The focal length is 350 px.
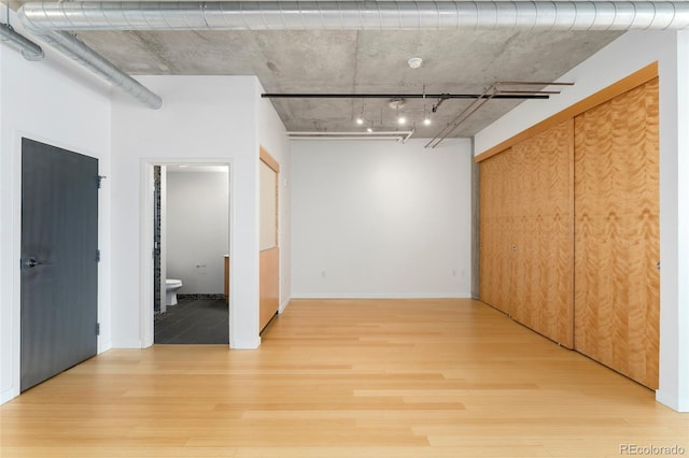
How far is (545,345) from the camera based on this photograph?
406cm

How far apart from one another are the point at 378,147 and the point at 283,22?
451cm

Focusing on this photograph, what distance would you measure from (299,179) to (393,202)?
1870mm

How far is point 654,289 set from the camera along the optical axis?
2824 mm

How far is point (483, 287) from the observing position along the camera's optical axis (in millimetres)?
6387

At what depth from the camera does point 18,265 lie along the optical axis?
283cm

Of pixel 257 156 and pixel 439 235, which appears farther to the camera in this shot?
pixel 439 235

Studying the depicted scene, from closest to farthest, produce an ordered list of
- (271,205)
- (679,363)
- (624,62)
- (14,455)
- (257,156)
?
(14,455), (679,363), (624,62), (257,156), (271,205)

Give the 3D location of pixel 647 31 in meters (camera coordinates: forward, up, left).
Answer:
(2.86, 1.61, -2.47)

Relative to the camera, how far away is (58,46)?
2.69m

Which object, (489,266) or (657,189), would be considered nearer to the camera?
(657,189)

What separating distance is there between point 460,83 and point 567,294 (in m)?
2.73

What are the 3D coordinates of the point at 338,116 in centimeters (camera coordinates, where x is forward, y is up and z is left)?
(545, 175, 9)

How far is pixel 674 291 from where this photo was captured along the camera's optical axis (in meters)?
2.59

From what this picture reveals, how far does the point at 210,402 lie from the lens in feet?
8.89

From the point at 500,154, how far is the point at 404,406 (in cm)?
454

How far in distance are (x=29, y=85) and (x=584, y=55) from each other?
16.7 ft

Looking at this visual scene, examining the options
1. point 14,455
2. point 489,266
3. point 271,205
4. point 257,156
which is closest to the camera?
point 14,455

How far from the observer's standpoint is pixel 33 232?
2.99 meters

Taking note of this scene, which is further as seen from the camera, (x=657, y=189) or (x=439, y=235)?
(x=439, y=235)

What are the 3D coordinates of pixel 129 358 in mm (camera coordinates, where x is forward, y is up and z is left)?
(3645, -1350, 2235)

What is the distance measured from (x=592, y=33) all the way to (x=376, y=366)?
3612 millimetres

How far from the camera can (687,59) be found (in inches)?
101
